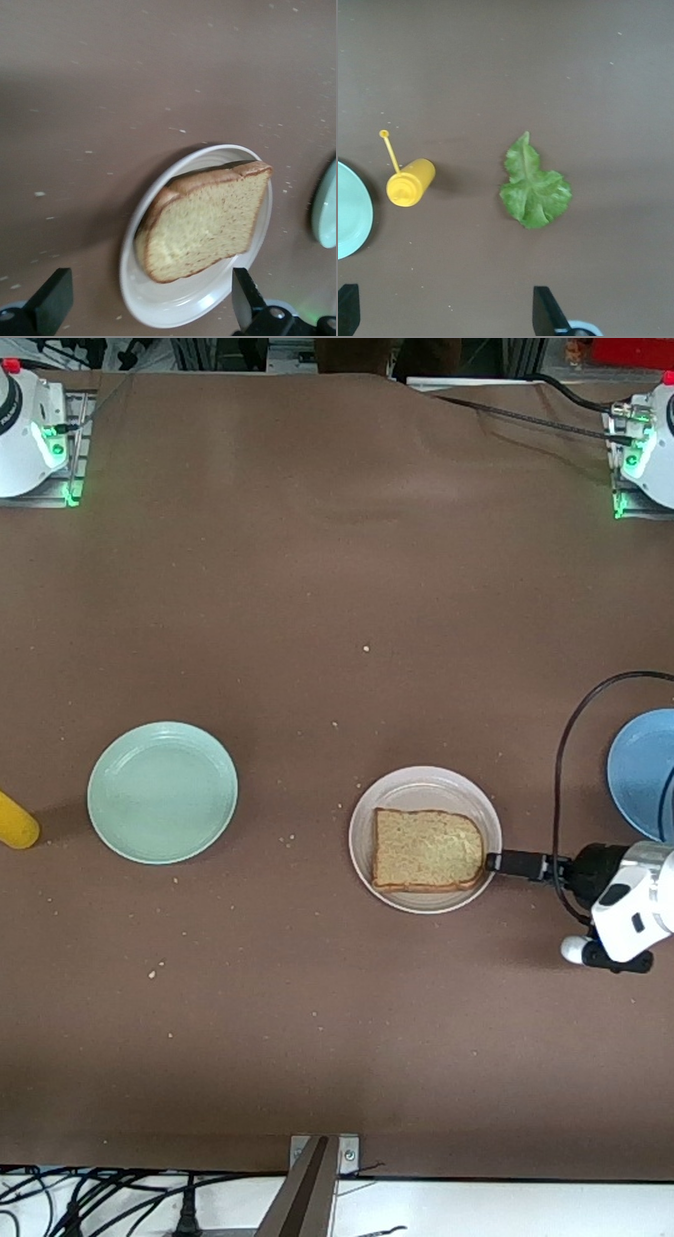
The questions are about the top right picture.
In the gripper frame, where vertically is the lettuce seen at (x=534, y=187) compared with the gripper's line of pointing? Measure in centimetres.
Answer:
1.3 up
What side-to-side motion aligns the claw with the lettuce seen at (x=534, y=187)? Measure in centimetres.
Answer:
13.0 right
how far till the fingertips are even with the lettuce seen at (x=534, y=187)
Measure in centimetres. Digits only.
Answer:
36.2
